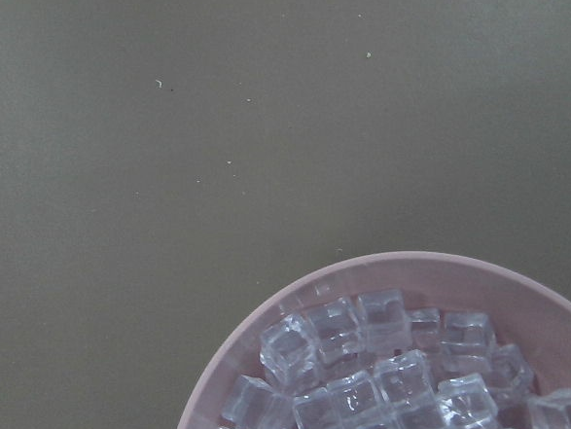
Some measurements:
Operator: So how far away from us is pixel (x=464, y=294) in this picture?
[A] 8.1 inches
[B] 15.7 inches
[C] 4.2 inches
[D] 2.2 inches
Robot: A
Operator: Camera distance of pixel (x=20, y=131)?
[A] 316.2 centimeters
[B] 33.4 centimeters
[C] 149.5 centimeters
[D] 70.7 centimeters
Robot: B
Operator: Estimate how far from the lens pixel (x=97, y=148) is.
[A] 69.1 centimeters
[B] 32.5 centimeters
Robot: B
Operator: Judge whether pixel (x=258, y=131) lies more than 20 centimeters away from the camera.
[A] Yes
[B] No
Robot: A
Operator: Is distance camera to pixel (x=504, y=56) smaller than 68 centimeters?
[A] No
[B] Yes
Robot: B
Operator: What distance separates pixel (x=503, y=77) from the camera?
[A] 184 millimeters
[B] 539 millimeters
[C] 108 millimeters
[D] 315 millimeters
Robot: D
